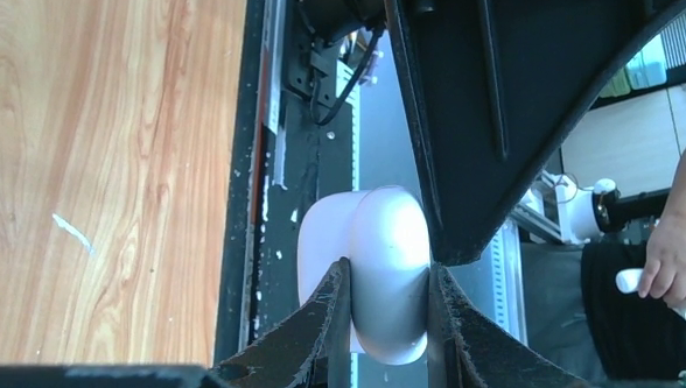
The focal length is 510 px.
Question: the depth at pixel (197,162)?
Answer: It's 418 mm away.

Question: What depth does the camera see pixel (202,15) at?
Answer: Roughly 454 mm.

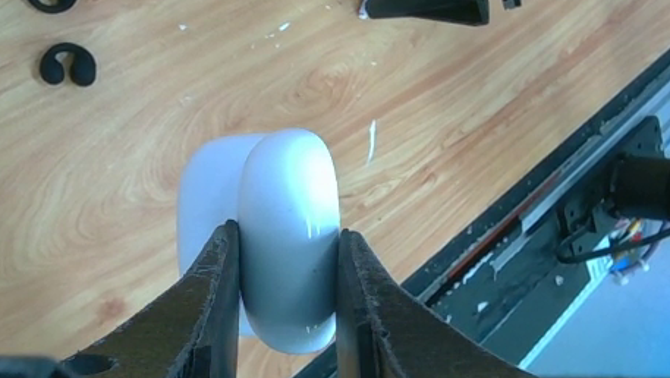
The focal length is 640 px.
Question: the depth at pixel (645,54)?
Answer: It's 698 mm away.

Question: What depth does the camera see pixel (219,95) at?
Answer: Roughly 371 mm.

